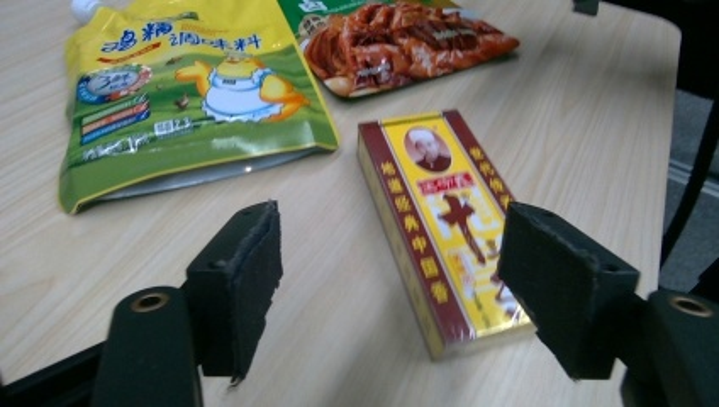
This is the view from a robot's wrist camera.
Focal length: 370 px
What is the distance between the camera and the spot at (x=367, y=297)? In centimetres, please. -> It's 16.4 centimetres away.
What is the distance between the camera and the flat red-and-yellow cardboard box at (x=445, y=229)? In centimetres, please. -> It's 15.8 centimetres away.
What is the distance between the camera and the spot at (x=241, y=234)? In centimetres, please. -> It's 8.0 centimetres away.
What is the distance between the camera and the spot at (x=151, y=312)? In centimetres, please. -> It's 6.3 centimetres away.
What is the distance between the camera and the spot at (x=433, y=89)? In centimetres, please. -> It's 25.6 centimetres away.
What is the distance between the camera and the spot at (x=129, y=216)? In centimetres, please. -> It's 18.2 centimetres away.
